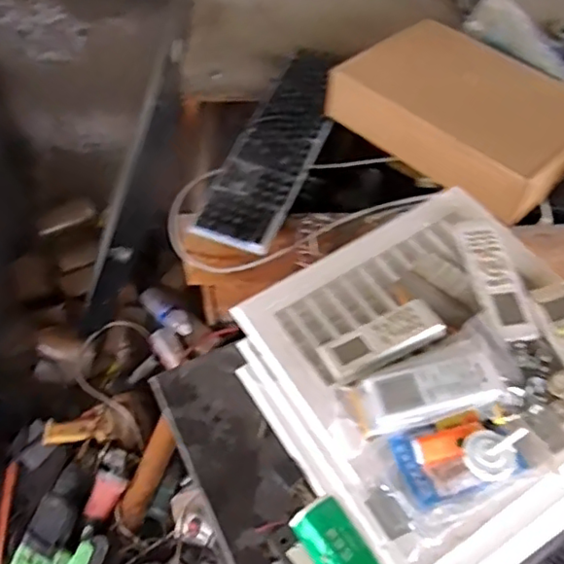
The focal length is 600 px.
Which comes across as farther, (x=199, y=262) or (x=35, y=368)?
(x=35, y=368)

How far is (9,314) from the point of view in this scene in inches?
70.98

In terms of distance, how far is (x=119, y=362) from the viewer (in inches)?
64.26

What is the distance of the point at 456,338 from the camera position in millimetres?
613

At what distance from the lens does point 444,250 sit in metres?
0.721

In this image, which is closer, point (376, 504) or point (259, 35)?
point (376, 504)

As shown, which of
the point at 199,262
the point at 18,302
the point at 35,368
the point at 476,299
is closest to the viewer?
the point at 476,299

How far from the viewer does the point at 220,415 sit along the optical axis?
72.0cm

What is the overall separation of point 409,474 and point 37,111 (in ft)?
6.256

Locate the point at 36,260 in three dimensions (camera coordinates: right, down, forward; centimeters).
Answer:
(-74.9, -6.7, 183.5)

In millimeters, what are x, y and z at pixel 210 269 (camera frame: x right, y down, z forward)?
(-121, -21, 1022)

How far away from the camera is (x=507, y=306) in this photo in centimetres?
65.2

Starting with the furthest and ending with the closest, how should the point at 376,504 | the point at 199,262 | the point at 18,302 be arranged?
1. the point at 18,302
2. the point at 199,262
3. the point at 376,504

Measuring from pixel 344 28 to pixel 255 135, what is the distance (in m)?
0.438

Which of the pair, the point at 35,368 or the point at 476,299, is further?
the point at 35,368

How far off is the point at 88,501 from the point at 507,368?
1.082 metres

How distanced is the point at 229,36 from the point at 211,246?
18.63 inches

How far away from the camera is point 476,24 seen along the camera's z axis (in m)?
1.065

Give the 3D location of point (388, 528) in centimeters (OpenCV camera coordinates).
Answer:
(9.5, 22.0, 53.6)

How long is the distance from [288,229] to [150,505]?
2.658 ft

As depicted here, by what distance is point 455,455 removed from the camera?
0.550 meters

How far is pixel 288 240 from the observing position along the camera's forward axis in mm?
949

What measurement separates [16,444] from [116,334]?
0.375 metres
